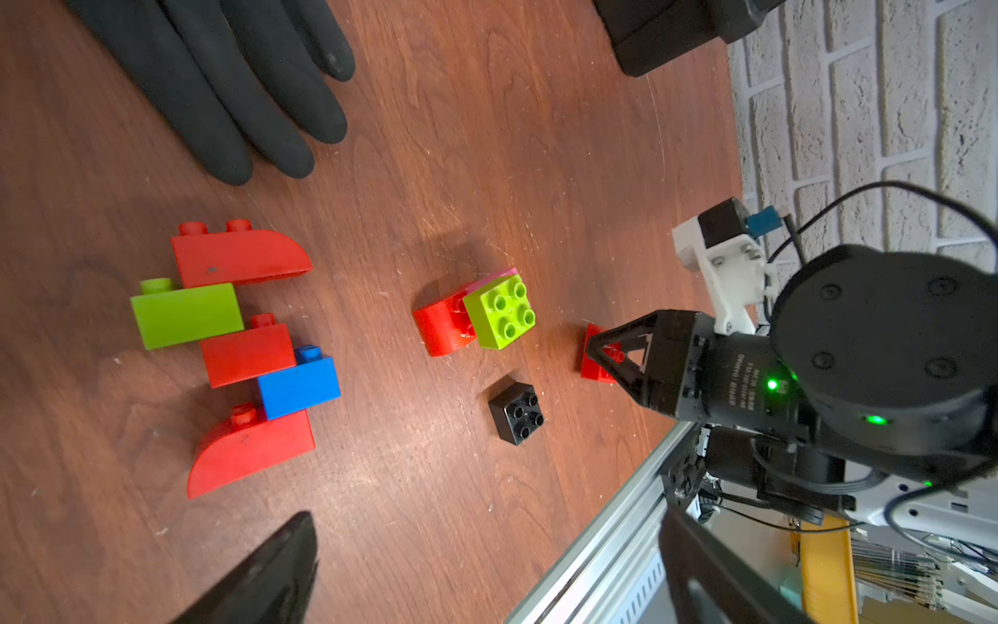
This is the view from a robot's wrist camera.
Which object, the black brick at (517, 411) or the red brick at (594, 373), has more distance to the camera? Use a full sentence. Between the black brick at (517, 411) and the red brick at (594, 373), the one lying at greater depth is the red brick.
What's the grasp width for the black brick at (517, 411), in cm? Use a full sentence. The black brick at (517, 411) has a width of 3.6 cm.
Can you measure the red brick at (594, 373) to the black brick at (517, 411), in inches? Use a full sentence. The distance separating the red brick at (594, 373) and the black brick at (517, 411) is roughly 4.0 in.
